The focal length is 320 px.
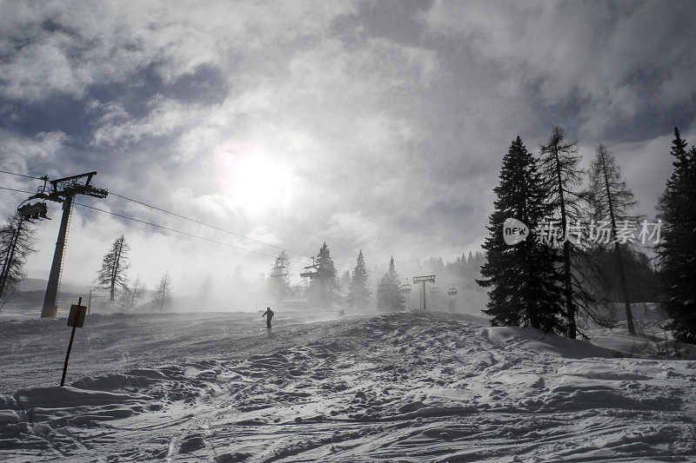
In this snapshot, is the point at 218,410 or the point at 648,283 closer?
the point at 218,410

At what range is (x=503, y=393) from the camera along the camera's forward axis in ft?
24.0

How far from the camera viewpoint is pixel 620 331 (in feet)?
89.0

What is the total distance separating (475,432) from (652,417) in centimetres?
312

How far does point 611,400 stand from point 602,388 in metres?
0.47

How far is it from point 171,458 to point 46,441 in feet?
7.17

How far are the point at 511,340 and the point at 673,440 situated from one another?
32.3ft

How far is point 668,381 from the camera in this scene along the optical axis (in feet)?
23.1

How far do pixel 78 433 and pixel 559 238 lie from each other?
21.1 meters

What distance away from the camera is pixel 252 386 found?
8719 mm

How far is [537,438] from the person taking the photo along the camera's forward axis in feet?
16.4

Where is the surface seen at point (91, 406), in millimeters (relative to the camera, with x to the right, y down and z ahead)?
(-5234, 3572, 6559)

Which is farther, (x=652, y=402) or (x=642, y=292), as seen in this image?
(x=642, y=292)

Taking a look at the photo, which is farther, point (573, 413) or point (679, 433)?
point (573, 413)

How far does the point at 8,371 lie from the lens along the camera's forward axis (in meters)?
9.61

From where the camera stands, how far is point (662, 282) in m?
21.7

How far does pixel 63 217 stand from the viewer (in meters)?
25.5

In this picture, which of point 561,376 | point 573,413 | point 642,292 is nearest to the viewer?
point 573,413

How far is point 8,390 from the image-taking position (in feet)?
24.1

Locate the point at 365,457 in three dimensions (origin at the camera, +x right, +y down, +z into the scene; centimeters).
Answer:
(26, 325, 461)

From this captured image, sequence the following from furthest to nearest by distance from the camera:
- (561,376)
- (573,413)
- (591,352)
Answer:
(591,352) > (561,376) > (573,413)

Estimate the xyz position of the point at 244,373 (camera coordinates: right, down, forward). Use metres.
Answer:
(-3.25, 4.46, 10.11)

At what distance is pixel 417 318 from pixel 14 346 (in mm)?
20165
